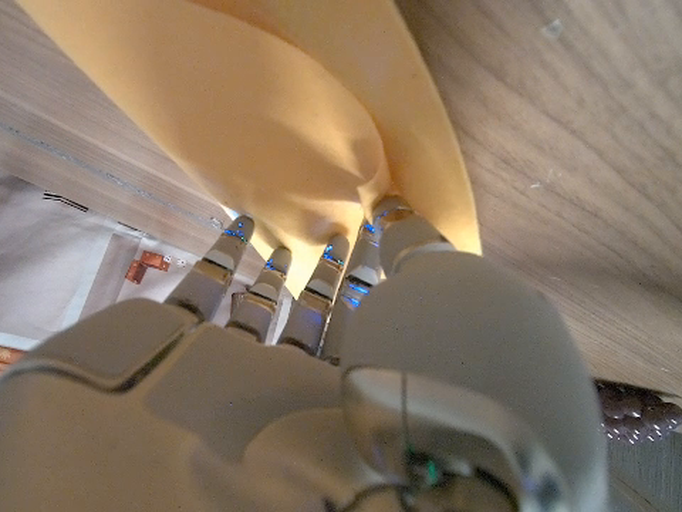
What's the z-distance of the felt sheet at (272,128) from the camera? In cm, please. The estimated depth of the felt sheet at (272,128) from the camera is 11.7 cm.
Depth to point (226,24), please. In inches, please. From the viewpoint of this photo, point (226,24) is 3.5 in away.
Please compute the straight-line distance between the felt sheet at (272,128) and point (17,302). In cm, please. distance from the felt sheet at (272,128) to point (17,302) is roughly 59.1 cm
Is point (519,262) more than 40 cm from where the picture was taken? no
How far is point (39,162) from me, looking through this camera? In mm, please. From the lens, point (39,162) is about 307 mm away.
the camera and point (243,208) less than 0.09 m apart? no
